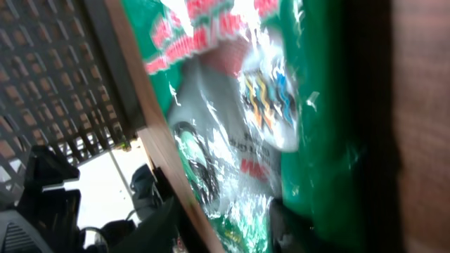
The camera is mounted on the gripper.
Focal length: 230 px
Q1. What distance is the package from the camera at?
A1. roughly 3.0 inches

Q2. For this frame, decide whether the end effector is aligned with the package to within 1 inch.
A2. no

